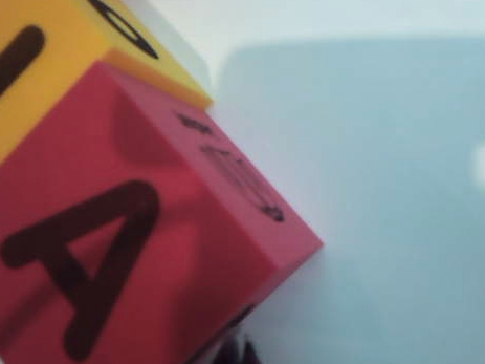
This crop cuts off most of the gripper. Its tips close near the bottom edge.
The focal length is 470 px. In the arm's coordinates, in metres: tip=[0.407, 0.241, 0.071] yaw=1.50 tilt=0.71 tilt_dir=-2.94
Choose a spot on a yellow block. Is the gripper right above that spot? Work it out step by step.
Yellow block: at (5, 55)
Going straight down, the gripper lands at: (277, 324)
Gap right in the picture ≈ -0.041 m
Gap up in the picture ≈ 0.056 m
Picture right, in the arm's axes = (cos(yaw), sin(yaw)) = (cos(1.50), sin(1.50)) = (0.071, 0.997)
Picture up, in the arm's axes = (-sin(yaw), cos(yaw)) = (-0.997, 0.071)
Move = gap right × picture right + gap up × picture up = -0.041 × (0.071, 0.997) + 0.056 × (-0.997, 0.071) = (-0.059, -0.037) m
New position = tip + move = (0.407, 0.241) + (-0.059, -0.037) = (0.348, 0.204) m
Length of the move = √((-0.059)² + (-0.037)²) = 0.070 m
Lined up (within 0.02 m)? 0.070 ≥ 0.02, so no
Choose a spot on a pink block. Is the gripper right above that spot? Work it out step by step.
Pink block: at (101, 263)
Going straight down, the gripper lands at: (277, 324)
Gap right in the picture ≈ -0.018 m
Gap up in the picture ≈ 0.018 m
Picture right, in the arm's axes = (cos(yaw), sin(yaw)) = (cos(1.50), sin(1.50)) = (0.071, 0.997)
Picture up, in the arm's axes = (-sin(yaw), cos(yaw)) = (-0.997, 0.071)
Move = gap right × picture right + gap up × picture up = -0.018 × (0.071, 0.997) + 0.018 × (-0.997, 0.071) = (-0.019, -0.017) m
New position = tip + move = (0.407, 0.241) + (-0.019, -0.017) = (0.388, 0.224) m
Length of the move = √((-0.019)² + (-0.017)²) = 0.025 m
Lined up (within 0.02 m)? 0.025 ≥ 0.02, so no
